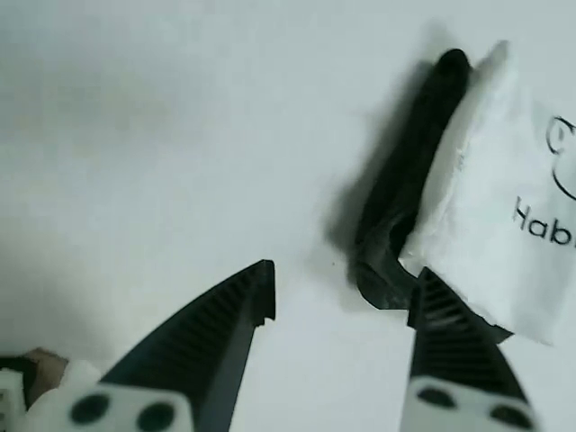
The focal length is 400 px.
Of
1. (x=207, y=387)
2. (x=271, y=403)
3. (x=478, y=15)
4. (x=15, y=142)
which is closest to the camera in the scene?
(x=207, y=387)

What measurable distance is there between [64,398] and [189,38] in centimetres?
20.2

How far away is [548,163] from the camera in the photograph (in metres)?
0.276

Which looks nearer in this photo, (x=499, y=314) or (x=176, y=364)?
(x=176, y=364)

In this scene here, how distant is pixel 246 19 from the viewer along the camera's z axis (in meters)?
0.238

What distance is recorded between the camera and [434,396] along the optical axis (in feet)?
0.251

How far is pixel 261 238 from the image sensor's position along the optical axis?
0.243 meters

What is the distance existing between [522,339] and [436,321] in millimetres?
282

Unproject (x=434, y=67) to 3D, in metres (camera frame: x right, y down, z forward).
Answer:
(0.098, -0.106, 0.290)

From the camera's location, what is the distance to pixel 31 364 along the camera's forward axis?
0.644 ft

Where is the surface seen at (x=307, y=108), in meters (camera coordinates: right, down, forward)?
(0.006, -0.068, 0.254)

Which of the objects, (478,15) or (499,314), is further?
(478,15)

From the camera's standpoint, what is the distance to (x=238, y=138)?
237mm

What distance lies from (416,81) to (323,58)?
0.073 meters

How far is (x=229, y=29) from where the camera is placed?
0.770ft

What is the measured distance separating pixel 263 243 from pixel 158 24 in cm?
13.3

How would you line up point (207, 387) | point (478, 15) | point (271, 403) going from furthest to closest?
point (478, 15), point (271, 403), point (207, 387)

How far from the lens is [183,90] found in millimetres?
225

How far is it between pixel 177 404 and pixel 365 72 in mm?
245

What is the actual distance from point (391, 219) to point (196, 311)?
0.531 ft

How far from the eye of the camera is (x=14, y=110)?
194 mm

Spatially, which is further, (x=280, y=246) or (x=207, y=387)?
(x=280, y=246)

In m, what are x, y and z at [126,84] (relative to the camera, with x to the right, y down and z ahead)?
(-0.089, -0.069, 0.214)
